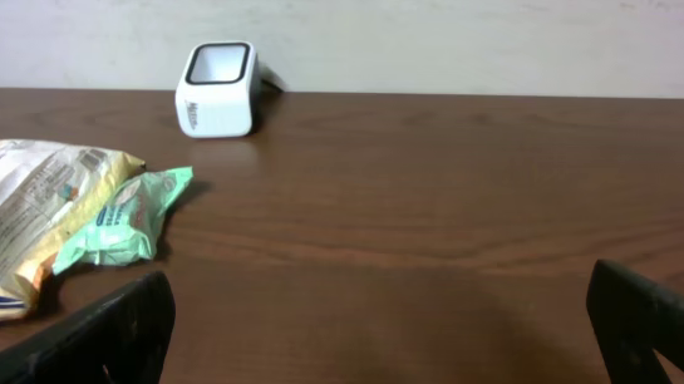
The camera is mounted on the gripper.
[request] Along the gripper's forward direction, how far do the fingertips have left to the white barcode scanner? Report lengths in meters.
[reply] 0.387
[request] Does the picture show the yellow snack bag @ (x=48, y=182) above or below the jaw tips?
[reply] above
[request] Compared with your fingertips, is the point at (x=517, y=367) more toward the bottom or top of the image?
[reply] bottom
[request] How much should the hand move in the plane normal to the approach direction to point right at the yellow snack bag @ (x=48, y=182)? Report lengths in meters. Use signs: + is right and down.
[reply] -0.269, 0.086
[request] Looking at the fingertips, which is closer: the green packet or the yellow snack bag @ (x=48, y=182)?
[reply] green packet
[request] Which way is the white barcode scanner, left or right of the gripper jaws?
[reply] left
